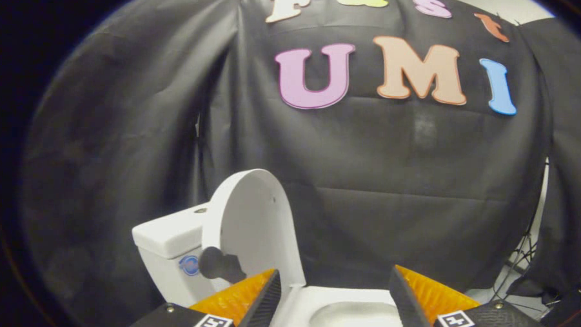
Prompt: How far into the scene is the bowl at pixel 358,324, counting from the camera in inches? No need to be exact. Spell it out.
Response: fifteen inches

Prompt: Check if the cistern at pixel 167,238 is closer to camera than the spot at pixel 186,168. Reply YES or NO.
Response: YES

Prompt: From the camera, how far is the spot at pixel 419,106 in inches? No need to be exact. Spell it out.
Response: twenty-six inches

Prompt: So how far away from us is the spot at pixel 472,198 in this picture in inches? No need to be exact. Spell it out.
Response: twenty-three inches

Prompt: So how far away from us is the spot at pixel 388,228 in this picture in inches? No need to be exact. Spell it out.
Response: twenty-eight inches

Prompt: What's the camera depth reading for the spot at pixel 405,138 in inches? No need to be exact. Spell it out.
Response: twenty-seven inches

